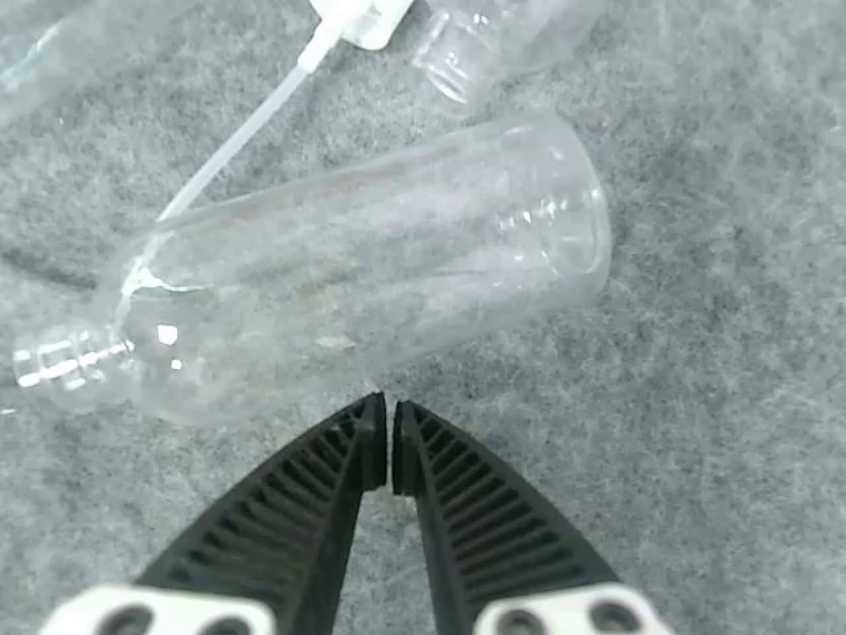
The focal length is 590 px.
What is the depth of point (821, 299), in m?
0.15
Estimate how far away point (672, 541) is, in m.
0.14
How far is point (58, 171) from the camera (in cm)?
13.9
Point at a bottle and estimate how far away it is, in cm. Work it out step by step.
Location: (358, 283)
Edges: (22, 380), (601, 187)
Size in the image = √((601 - 22)² + (380 - 187)²) = 610 px
Actual size ≈ 13.7 cm
Distance from the camera = focal length · actual size / size in the image = 590 · 13.7 / 610 = 13.3 cm
